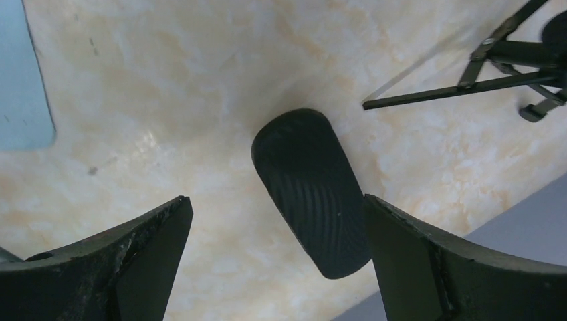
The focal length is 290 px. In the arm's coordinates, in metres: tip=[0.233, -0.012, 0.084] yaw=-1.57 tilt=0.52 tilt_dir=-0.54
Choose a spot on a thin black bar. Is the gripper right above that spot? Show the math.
Thin black bar: pixel (534, 77)
Spot straight below the gripper: (257, 166)
Error right in the picture ≈ 0.145 m
Error up in the picture ≈ 0.060 m
Picture right, in the arm's axes = (cos(yaw), sin(yaw)) = (cos(-1.57), sin(-1.57)) = (0.001, -1.000)
Picture up, in the arm's axes = (-sin(yaw), cos(yaw)) = (1.000, 0.001)
Move = error right * picture right + error up * picture up = 0.145 * (0.001, -1.000) + 0.060 * (1.000, 0.001) = (0.060, -0.145) m
New position = tip + move = (0.233, -0.012) + (0.060, -0.145) = (0.293, -0.157) m
Length of the move = sqrt(0.060^2 + (-0.145)^2) = 0.157 m
Lined up (within 0.02 m)? 0.157 >= 0.02, so no
